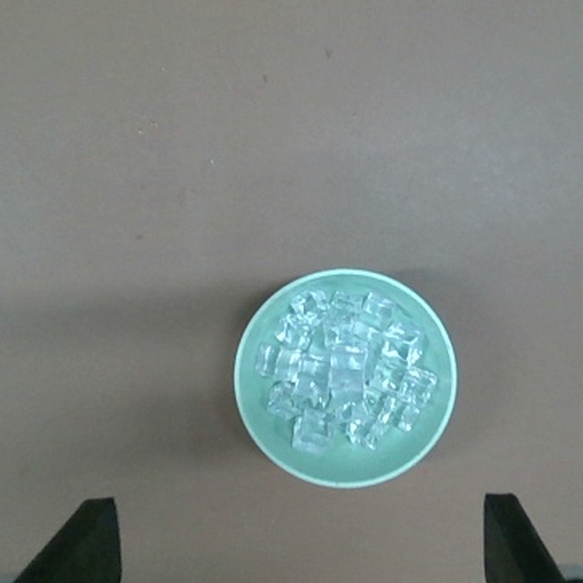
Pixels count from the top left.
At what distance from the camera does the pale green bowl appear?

39.7 centimetres from the camera.

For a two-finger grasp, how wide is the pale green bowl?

The pale green bowl: about 13.4 centimetres.

